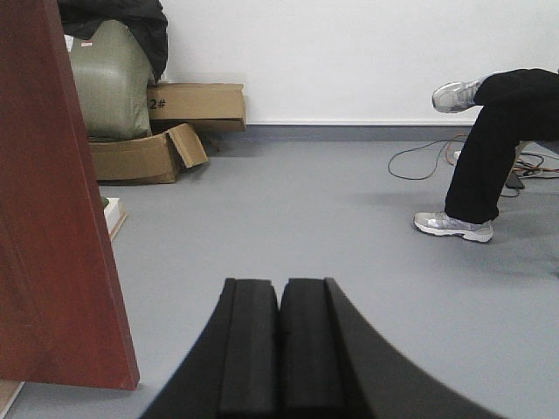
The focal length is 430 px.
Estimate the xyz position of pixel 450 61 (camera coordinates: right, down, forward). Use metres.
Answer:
(0.928, -0.727, 2.354)

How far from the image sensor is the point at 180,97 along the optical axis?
225.4 centimetres

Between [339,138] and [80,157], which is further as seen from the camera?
[339,138]

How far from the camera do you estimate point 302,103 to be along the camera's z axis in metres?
2.52

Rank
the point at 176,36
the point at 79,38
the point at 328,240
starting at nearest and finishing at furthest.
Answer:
the point at 328,240 → the point at 79,38 → the point at 176,36

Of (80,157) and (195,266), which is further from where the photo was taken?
(195,266)

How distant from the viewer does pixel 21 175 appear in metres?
0.80

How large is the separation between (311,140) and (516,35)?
1.21 metres

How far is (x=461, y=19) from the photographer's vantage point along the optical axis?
2.24m

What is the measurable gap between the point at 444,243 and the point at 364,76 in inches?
44.27

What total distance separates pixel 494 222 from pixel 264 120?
1368mm

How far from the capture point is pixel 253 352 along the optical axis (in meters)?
0.09

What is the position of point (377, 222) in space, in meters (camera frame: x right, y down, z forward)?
(0.422, 0.114, 1.841)

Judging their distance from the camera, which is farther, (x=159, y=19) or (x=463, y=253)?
(x=159, y=19)

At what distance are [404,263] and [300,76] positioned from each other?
128.9 centimetres

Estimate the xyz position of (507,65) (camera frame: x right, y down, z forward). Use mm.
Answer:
(1237, -706, 2349)

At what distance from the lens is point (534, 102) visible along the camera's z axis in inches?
55.07

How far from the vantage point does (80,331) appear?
100.6 cm

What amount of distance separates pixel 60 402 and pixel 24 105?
78.5 centimetres

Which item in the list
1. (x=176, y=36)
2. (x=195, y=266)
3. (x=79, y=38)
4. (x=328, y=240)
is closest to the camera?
(x=195, y=266)

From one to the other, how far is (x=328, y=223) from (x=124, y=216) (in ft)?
2.90

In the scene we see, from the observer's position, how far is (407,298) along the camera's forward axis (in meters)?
1.44

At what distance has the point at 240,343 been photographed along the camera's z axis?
0.09 metres
